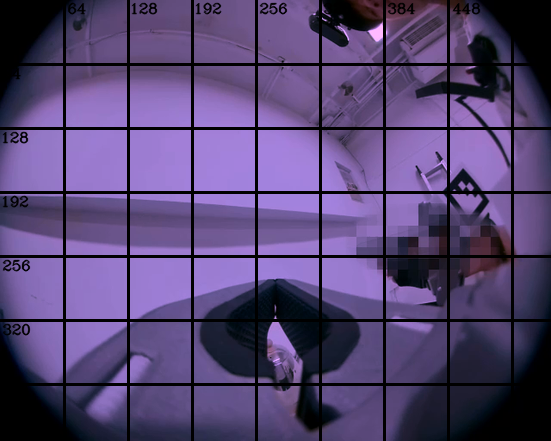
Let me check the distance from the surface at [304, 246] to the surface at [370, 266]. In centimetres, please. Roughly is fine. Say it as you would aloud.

One hundred four centimetres.

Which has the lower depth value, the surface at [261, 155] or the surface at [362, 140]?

The surface at [261, 155].

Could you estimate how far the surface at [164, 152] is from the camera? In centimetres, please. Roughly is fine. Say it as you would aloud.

Forty-five centimetres.

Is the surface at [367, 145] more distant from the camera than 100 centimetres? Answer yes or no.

Yes.

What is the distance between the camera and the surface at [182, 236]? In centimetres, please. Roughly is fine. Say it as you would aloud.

Fifty-three centimetres.

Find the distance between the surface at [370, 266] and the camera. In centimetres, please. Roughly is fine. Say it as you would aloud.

One hundred twenty-six centimetres.

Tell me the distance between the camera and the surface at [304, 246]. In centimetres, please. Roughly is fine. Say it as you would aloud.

Eighty-eight centimetres.

